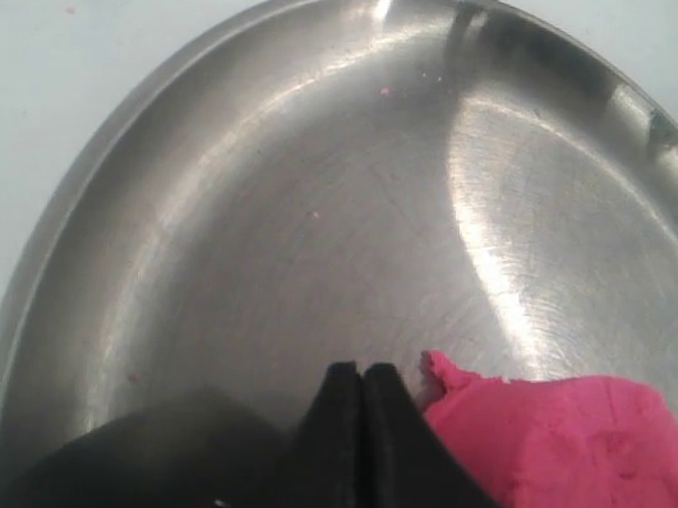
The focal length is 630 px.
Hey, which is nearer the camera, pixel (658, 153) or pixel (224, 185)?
pixel (224, 185)

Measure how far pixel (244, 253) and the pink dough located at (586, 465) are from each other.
80 mm

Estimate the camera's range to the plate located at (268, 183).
141 mm

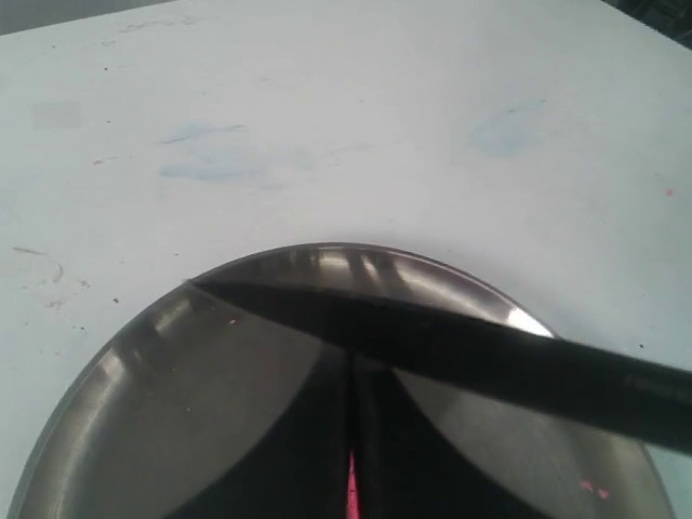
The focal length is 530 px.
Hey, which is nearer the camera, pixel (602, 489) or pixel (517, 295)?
pixel (602, 489)

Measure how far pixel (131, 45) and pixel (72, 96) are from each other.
76 mm

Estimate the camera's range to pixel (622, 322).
307 mm

